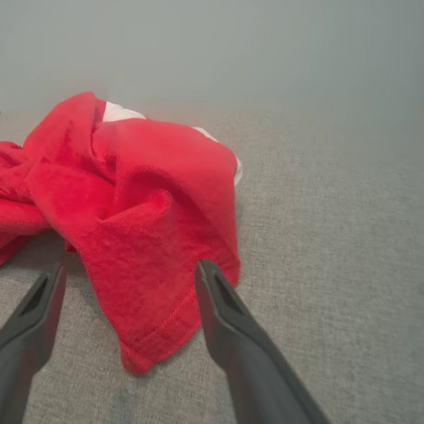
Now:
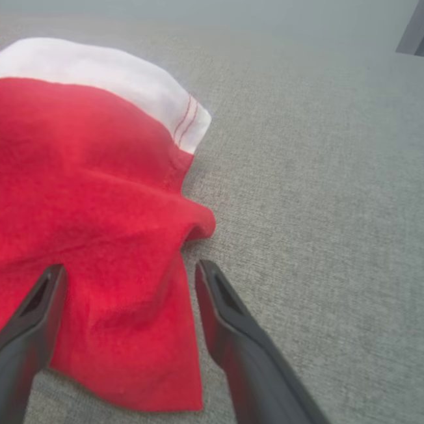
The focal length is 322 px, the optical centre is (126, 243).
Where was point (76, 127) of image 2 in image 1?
hidden
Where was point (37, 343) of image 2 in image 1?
on the gripper
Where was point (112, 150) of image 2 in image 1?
hidden
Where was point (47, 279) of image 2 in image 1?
on the gripper
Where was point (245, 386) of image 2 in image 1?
on the gripper
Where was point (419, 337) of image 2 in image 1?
out of view
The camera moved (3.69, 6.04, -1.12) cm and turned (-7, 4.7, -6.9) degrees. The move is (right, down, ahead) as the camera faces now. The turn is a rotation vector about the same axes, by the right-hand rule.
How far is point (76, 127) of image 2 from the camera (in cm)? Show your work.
In image 1: hidden, so can't triangulate
Depth by eye ≈ 10.5 cm
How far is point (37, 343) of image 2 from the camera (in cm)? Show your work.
In image 1: it moves with the camera, so can't triangulate
Depth by eye ≈ 7.9 cm
